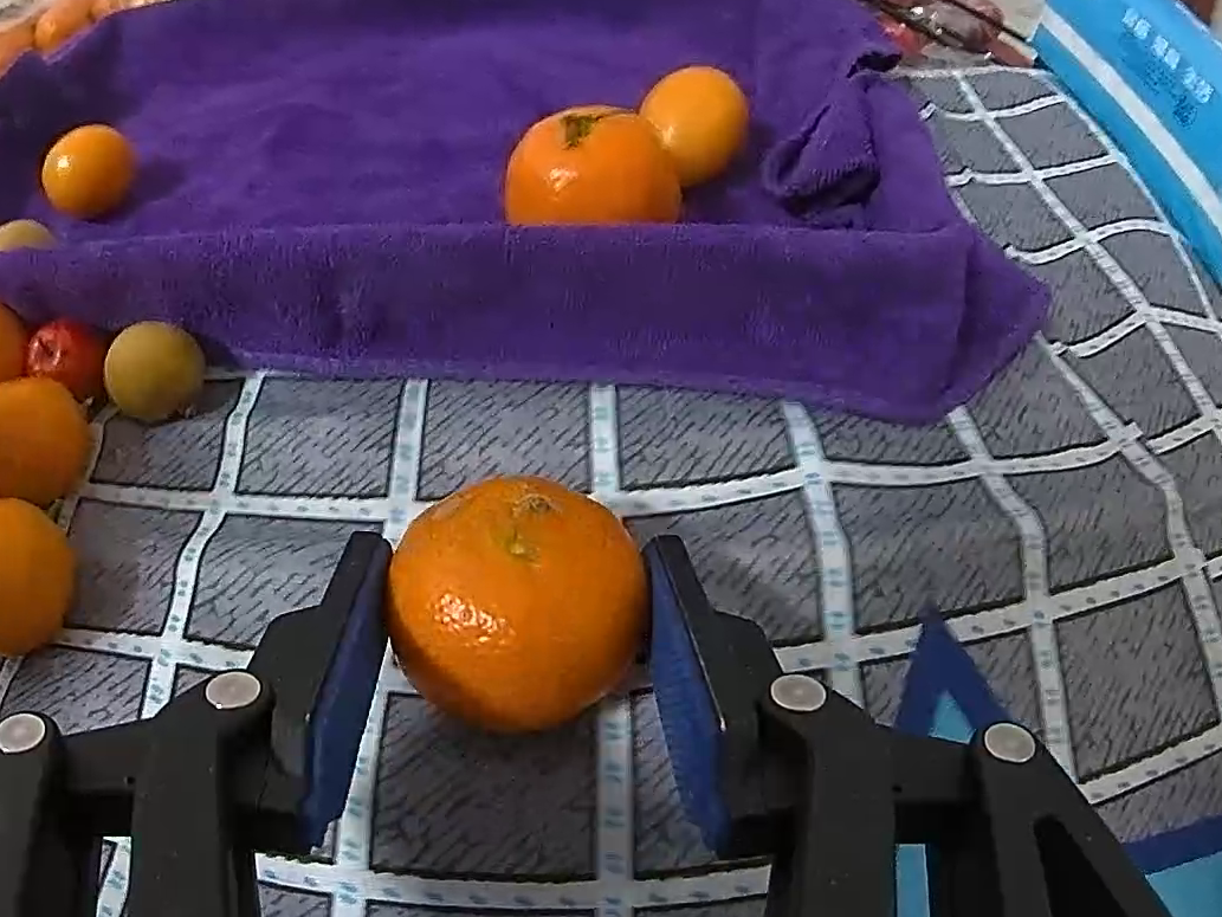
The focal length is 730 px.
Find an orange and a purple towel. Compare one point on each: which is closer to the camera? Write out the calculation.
Orange: at (517, 586), depth ~ 9.9 cm
Purple towel: at (321, 131), depth ~ 24.5 cm
Comparison: 9.9 < 24.5
Answer: orange
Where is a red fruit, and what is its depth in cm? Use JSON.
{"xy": [64, 350], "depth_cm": 16.0}
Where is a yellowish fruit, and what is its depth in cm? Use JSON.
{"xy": [156, 367], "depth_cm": 15.8}
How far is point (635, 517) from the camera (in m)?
0.140
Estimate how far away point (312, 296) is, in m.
0.157
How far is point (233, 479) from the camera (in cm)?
15.4
